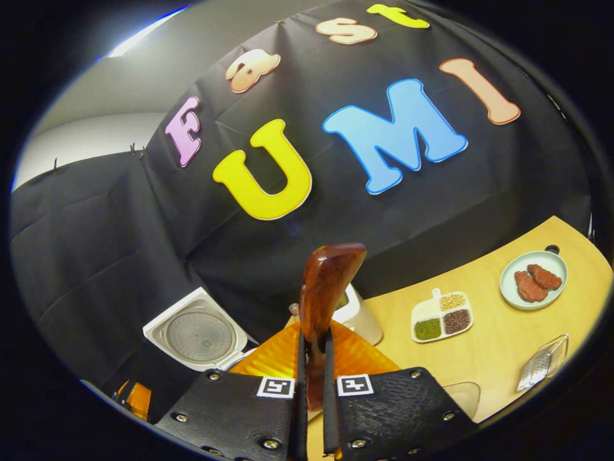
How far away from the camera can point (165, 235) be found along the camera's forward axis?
35.01 inches

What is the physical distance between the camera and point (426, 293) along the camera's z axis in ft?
1.677

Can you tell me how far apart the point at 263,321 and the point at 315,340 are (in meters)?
0.948

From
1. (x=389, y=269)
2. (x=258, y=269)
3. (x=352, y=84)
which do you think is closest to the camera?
(x=352, y=84)

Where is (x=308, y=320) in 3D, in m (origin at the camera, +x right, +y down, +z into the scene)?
(0.001, 0.055, 0.102)

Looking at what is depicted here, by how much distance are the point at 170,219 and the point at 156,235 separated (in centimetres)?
13.3

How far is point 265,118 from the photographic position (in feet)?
1.860

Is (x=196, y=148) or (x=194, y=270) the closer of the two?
(x=196, y=148)

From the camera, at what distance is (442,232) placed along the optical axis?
50.6 centimetres

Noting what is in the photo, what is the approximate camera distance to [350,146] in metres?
0.524

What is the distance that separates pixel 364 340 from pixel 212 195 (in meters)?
0.792

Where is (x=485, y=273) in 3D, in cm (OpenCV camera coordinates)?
(49.7, 13.2, 40.2)

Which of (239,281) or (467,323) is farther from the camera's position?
(239,281)

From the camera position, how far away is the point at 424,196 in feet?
1.630

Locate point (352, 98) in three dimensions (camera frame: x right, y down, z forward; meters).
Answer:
(0.124, -0.427, 0.464)

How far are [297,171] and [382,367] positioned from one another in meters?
0.593

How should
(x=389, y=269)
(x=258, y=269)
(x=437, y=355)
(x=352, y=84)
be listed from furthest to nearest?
(x=258, y=269) → (x=389, y=269) → (x=352, y=84) → (x=437, y=355)

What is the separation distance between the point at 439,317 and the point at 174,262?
1.122 m

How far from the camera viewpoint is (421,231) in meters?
0.530

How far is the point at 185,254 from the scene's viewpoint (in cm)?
91.5

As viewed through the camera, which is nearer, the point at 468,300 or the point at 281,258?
the point at 468,300

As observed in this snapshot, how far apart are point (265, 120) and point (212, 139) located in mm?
242

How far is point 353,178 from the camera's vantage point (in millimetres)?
555
